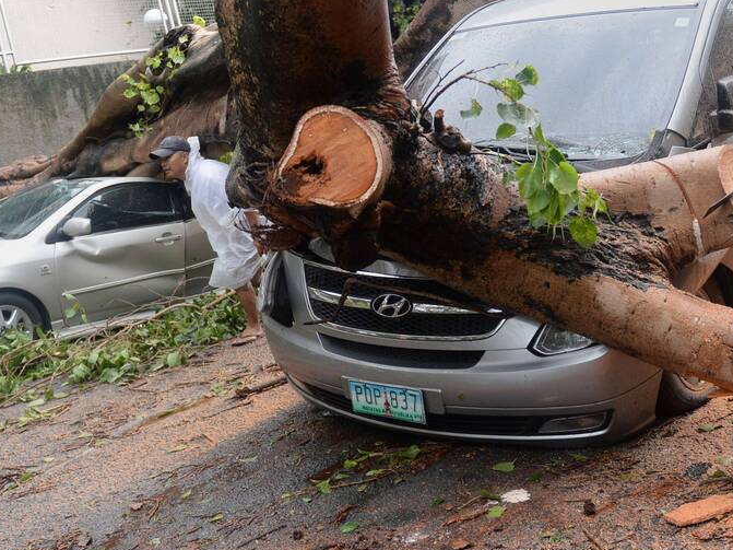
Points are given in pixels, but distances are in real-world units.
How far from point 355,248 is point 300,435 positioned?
1.79 m

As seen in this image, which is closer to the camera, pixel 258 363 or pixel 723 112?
pixel 723 112

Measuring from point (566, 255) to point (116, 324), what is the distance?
205 inches

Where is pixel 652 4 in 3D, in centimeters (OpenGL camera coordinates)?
(146, 138, -489)

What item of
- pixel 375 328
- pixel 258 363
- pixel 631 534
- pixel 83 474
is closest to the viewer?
pixel 631 534

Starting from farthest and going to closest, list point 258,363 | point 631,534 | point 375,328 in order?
point 258,363
point 375,328
point 631,534

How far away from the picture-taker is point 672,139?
4.18 metres

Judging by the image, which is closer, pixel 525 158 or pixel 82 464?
pixel 525 158

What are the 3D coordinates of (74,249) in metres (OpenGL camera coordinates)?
(-2.50, 0.22, -8.38)

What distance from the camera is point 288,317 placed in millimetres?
4535

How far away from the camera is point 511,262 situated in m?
3.67

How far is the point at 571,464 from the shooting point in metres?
4.04

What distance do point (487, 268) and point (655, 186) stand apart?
0.76 m

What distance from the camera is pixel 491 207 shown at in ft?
12.0

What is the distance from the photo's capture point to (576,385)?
3.68 meters

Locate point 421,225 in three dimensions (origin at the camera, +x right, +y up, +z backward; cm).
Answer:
(20, 18, -360)

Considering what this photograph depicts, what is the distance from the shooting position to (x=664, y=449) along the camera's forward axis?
400 cm

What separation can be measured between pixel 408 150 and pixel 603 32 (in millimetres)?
1961

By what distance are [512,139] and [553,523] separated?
177 centimetres

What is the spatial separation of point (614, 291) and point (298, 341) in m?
1.52

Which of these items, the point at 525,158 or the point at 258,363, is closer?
the point at 525,158

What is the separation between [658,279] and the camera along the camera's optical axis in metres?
3.68

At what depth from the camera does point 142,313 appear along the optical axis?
863cm
